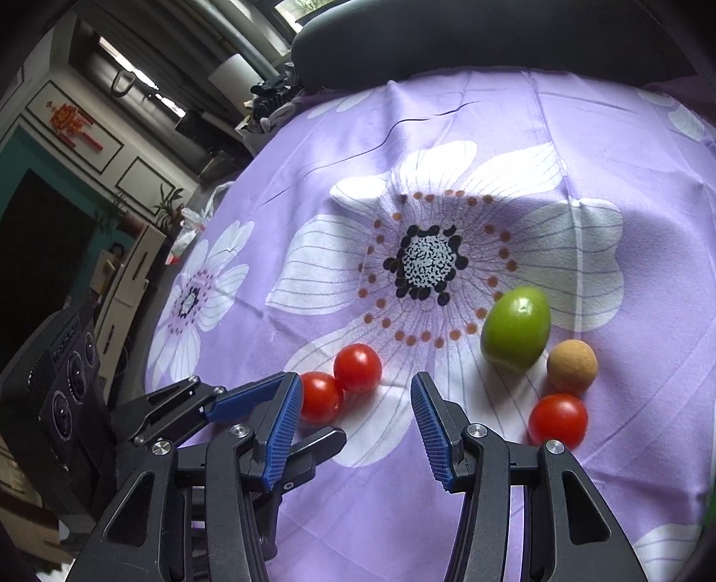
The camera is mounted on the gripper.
In camera terms, the target is the red tomato @ 356,364: what left/right, up/down and forward/back move should the green fruit @ 518,324 make to get there?
A. right 6.9 cm / down 2.3 cm / forward 3.9 cm B. left 6.9 cm / down 2.3 cm / forward 3.9 cm C. right 6.9 cm / up 2.3 cm / forward 3.9 cm D. left 6.9 cm / up 2.3 cm / forward 3.9 cm
B
Is the red tomato @ 356,364 wider than a width of 1.3 cm?
A. Yes B. No
A
